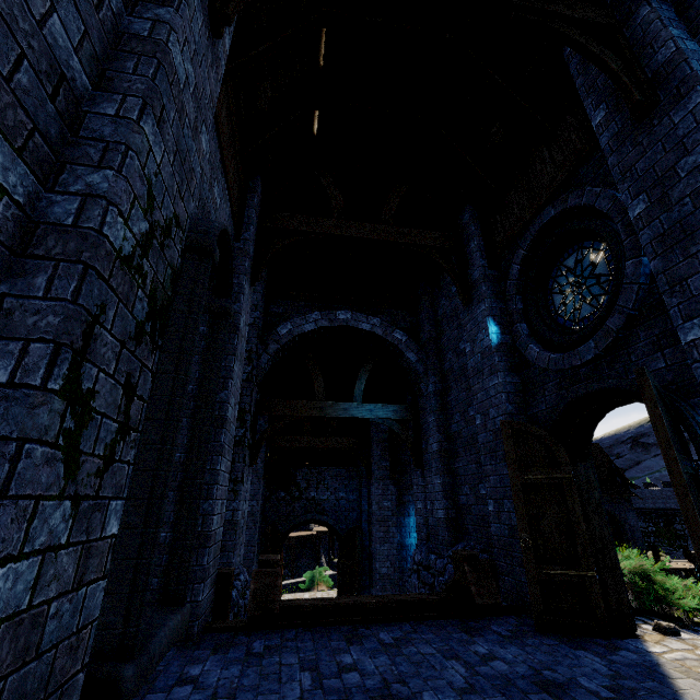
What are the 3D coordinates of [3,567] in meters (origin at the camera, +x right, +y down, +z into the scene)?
(-1.14, 0.71, 1.15)

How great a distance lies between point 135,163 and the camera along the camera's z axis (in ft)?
6.06

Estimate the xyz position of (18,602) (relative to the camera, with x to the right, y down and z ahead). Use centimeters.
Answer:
(-116, 88, 122)

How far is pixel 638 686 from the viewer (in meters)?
3.12

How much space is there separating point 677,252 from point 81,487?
16.1ft

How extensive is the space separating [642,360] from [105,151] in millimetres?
5206

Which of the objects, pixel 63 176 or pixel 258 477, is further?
pixel 258 477

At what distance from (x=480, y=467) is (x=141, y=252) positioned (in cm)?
691

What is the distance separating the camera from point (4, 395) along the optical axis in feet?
4.13

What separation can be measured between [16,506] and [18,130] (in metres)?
1.48

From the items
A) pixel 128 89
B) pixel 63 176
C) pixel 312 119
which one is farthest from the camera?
pixel 312 119

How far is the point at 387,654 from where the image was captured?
377 centimetres

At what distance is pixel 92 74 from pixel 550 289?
6.18 metres

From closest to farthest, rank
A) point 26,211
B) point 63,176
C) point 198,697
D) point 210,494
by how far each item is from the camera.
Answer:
1. point 26,211
2. point 63,176
3. point 198,697
4. point 210,494

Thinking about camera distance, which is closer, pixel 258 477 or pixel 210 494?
pixel 210 494

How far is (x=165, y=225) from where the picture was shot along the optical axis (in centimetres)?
232

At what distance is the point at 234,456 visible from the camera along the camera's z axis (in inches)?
298

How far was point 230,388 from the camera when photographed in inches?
206

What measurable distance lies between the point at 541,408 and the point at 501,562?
8.49 ft

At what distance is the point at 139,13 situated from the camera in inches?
87.6

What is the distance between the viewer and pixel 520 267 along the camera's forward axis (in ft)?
20.2

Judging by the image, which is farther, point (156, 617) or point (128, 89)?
point (156, 617)

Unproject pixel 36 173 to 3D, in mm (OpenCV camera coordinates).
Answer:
(-1396, -787, 1560)
